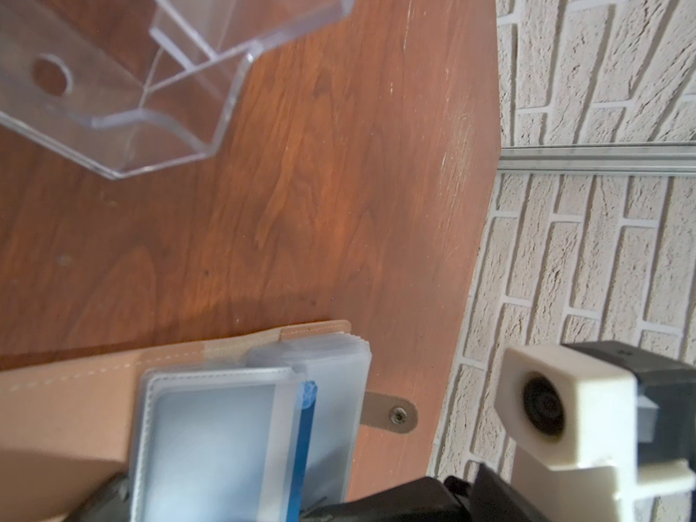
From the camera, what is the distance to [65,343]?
2.74 inches

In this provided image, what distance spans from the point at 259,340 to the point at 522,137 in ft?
2.19

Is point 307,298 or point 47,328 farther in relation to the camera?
point 307,298

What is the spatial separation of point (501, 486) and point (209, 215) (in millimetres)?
102

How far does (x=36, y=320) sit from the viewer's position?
6.4cm

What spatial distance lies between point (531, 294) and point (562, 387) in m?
0.57

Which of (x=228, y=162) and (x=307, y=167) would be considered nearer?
(x=228, y=162)

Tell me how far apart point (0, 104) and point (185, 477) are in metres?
0.09

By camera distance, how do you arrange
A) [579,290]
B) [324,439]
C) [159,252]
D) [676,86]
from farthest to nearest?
[579,290]
[676,86]
[324,439]
[159,252]

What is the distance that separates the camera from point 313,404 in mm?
128

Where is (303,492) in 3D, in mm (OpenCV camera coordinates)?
(-18, 88, 131)

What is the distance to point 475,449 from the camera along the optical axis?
616 millimetres

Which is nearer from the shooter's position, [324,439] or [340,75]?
[324,439]

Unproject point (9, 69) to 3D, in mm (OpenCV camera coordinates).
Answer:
(-62, -33, 58)

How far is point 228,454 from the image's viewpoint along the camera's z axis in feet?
0.33

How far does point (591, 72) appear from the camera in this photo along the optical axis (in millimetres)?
510

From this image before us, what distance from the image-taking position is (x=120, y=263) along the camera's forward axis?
0.08m

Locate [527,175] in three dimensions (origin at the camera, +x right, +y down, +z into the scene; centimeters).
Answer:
(32.5, -14.5, 69.9)

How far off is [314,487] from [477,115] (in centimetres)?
41.8

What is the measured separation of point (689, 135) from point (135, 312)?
0.76 metres

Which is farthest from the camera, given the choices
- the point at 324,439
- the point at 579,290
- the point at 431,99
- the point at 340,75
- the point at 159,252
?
the point at 579,290

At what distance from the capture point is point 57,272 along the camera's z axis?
67 millimetres

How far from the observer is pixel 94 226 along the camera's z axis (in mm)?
73
